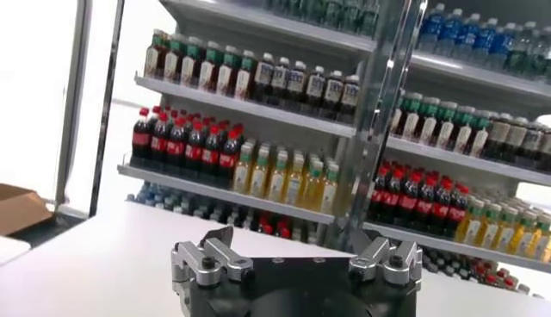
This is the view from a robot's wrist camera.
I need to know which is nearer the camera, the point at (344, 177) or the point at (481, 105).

the point at (344, 177)

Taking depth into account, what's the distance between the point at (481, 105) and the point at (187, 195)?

150.9 cm

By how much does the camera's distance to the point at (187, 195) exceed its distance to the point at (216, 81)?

17.7 cm

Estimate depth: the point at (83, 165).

178.6 cm

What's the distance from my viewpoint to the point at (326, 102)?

114.3 cm

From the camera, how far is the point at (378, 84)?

100.9 cm

